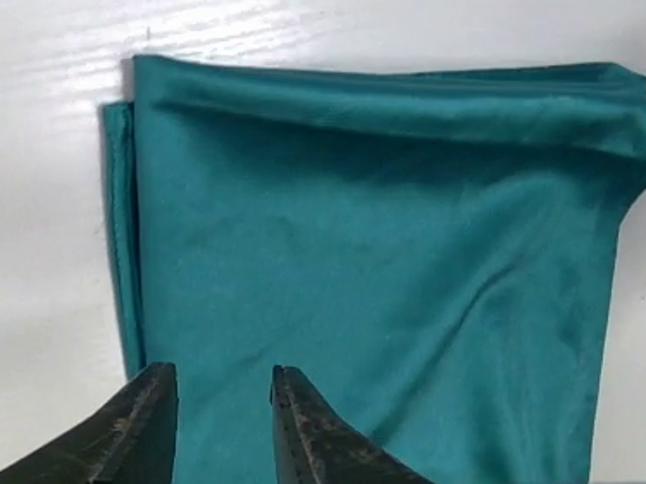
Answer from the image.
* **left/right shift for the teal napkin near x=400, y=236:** Right 0.068 meters.
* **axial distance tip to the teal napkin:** 0.111 meters.
